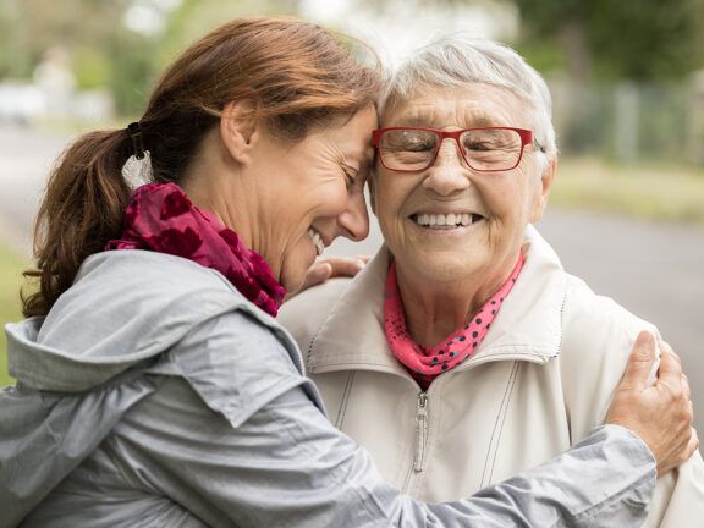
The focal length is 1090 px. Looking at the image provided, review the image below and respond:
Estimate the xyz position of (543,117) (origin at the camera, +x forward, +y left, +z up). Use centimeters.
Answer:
(251, -44, 34)

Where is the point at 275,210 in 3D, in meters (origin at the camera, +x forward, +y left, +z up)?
(2.27, 0.16, 0.11)

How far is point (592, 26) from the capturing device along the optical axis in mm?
31406

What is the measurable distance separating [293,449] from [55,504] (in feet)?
1.43

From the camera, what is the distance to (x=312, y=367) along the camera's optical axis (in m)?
2.66

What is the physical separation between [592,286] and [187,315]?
8.66 meters

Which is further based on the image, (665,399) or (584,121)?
(584,121)

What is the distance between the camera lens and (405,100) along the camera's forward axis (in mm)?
2493

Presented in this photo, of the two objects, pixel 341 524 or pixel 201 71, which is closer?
pixel 341 524

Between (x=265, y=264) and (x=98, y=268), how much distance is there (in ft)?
1.18

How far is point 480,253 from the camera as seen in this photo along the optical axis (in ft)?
8.22

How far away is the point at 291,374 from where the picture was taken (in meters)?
1.86

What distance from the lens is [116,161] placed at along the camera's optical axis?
229cm

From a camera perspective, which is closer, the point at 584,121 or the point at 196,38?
the point at 196,38

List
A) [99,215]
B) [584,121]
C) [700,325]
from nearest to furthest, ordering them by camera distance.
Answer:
[99,215], [700,325], [584,121]

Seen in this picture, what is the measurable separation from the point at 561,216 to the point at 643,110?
8740mm

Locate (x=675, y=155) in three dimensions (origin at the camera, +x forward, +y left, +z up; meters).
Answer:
(22.80, -6.75, 2.26)

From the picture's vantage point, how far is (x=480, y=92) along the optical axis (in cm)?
244

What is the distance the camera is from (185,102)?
2206 millimetres

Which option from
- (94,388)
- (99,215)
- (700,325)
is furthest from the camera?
(700,325)

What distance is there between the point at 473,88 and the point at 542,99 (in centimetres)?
17

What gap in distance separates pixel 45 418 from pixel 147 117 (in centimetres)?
73

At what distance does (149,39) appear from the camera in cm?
4178
